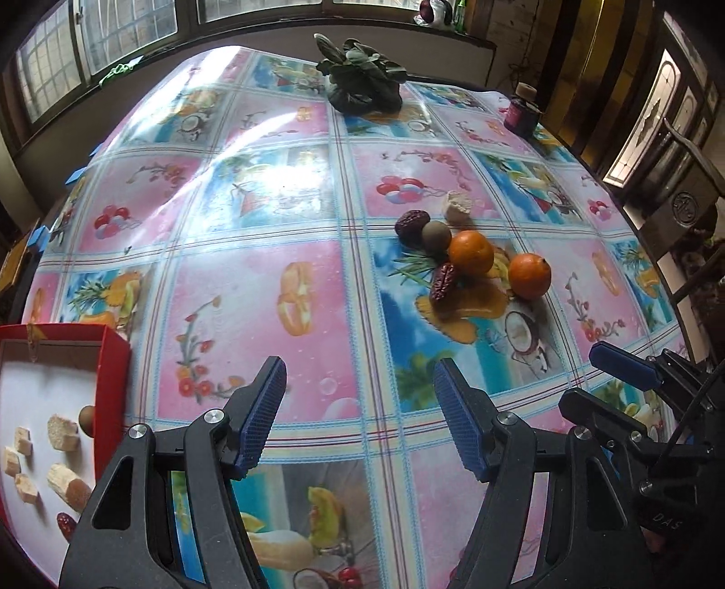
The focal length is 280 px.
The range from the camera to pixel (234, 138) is 11 inches.
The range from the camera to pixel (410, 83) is 17 inches.
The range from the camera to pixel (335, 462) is 5 inches.
